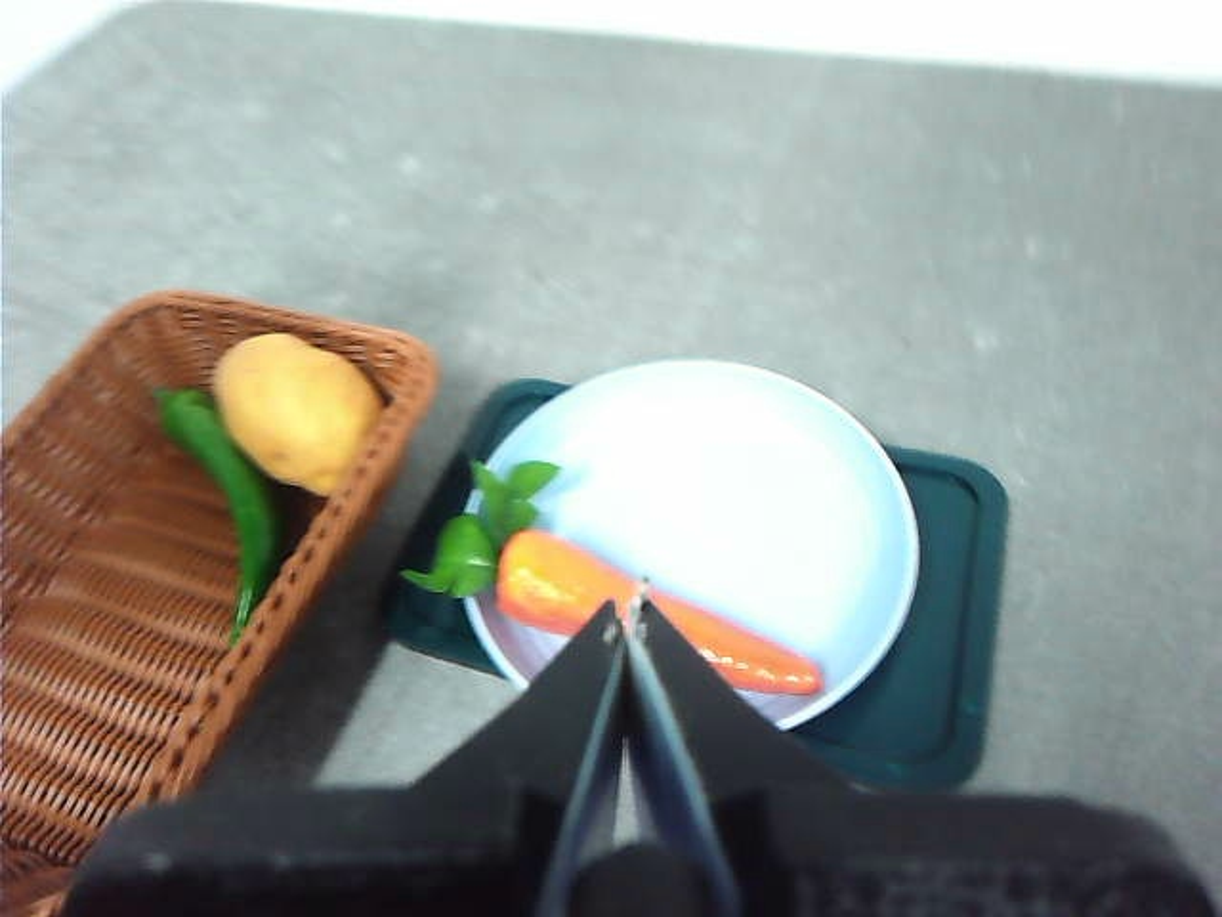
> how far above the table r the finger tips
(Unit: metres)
0.233
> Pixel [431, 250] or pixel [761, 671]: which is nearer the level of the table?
pixel [431, 250]
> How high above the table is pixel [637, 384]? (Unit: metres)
0.029
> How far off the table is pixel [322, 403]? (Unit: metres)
0.068
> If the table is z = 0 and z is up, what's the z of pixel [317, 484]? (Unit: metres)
0.039
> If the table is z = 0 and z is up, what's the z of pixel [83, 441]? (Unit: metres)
0.040
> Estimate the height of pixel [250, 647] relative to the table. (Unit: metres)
0.061
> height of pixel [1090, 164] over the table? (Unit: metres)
0.000
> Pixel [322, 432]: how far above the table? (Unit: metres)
0.062
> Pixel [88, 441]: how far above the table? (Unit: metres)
0.038
